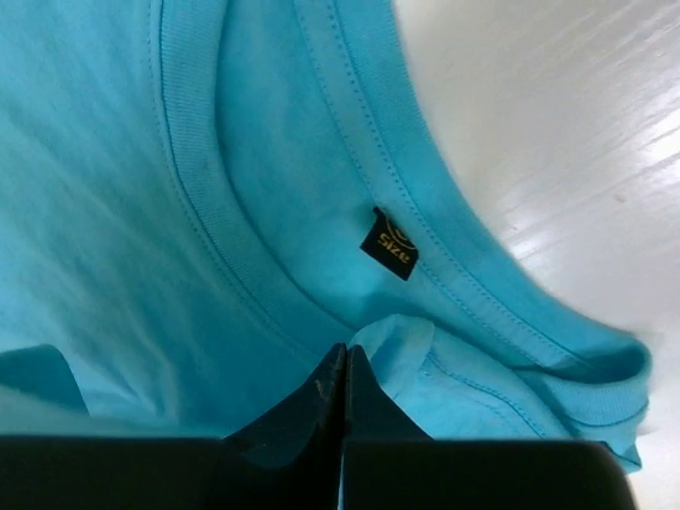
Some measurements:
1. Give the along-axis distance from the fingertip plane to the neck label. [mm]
approx. 17 mm
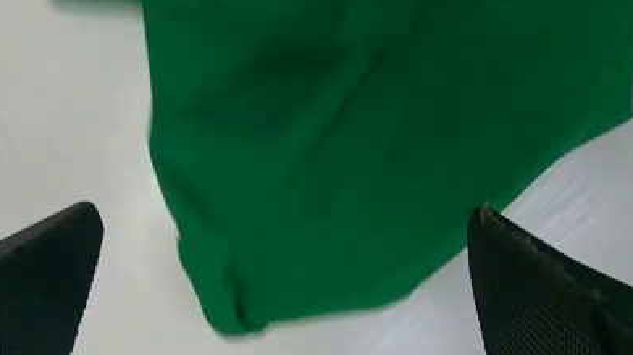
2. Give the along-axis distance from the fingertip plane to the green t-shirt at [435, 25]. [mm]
approx. 131 mm
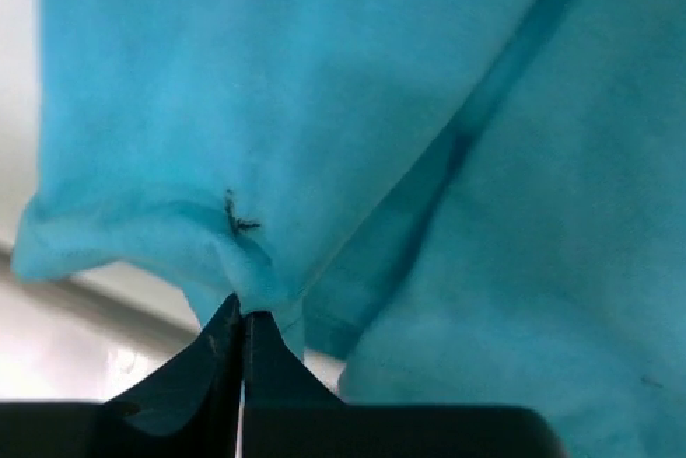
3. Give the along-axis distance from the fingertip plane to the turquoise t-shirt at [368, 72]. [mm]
approx. 18 mm
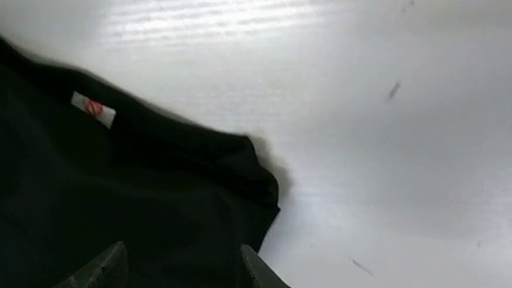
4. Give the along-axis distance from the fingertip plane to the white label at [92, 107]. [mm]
approx. 135 mm
